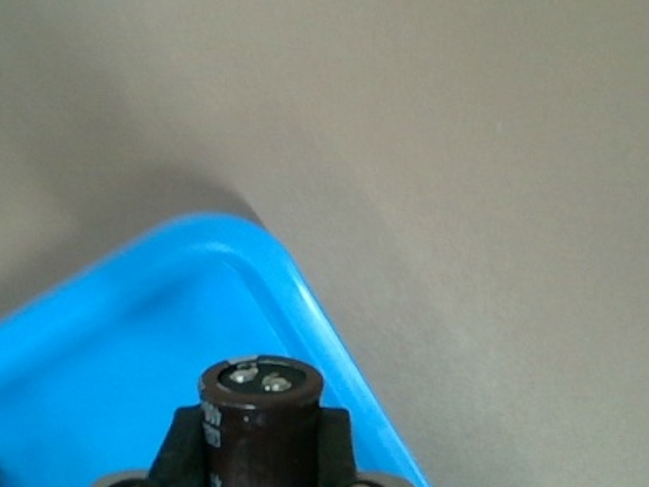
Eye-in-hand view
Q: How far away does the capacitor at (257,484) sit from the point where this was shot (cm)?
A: 14.4 cm
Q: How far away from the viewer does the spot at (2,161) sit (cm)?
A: 25.3 cm
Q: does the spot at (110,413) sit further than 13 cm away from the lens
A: Yes
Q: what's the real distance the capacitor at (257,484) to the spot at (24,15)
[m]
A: 0.203 m
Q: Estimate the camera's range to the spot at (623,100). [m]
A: 0.287 m
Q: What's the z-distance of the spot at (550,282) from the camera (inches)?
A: 11.7 in
